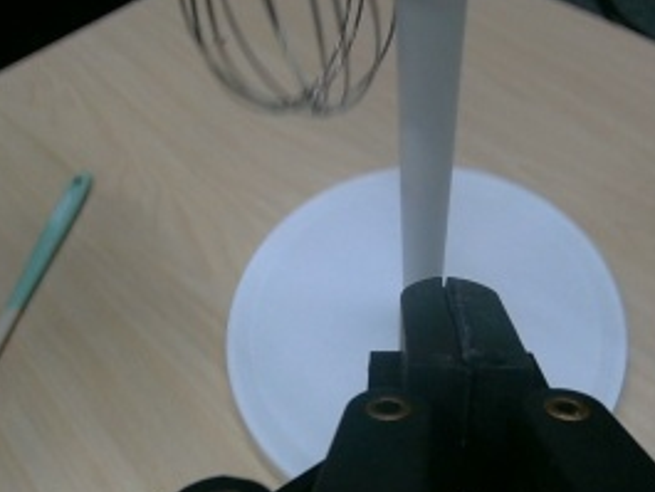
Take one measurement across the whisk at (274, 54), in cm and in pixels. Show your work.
True size ≈ 14.8 cm
Opposite edges: (203, 54), (384, 54)
Size in pixels = 384 − 203 = 181 px
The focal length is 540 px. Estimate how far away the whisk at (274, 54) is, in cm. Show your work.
Depth = focal length × true size / size in pixels = 540 × 14.8 / 181 = 44.2 cm
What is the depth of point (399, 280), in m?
0.30
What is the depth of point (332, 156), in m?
0.36
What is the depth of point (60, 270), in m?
0.33
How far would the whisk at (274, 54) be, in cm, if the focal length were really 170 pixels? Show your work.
Depth = focal length × true size / size in pixels = 170 × 14.8 / 181 = 13.9 cm
